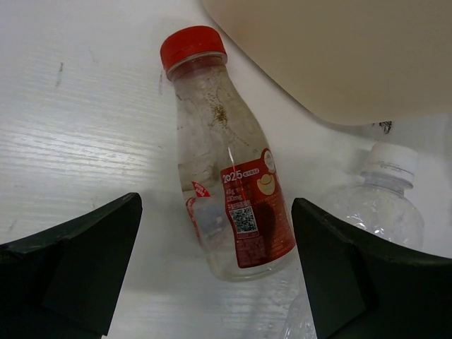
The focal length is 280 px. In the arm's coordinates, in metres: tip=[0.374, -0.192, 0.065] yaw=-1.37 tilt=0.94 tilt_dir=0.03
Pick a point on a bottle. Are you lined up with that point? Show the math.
Bottle: pixel (229, 183)
Spot straight below the gripper: (211, 201)
Offset right in the picture ≈ 0.008 m
Offset up in the picture ≈ 0.011 m
Picture right, in the arm's axes = (cos(yaw), sin(yaw)) = (cos(-1.37), sin(-1.37)) = (0.199, -0.980)
Picture up, in the arm's axes = (-sin(yaw), cos(yaw)) = (0.980, 0.199)
Move = offset right × picture right + offset up × picture up = 0.008 × (0.199, -0.980) + 0.011 × (0.980, 0.199) = (0.012, -0.006) m
New position = tip + move = (0.374, -0.192) + (0.012, -0.006) = (0.386, -0.198) m
Length of the move = √(0.012² + (-0.006)²) = 0.013 m
Lined up (within 0.02 m)? 0.013 < 0.02, so yes
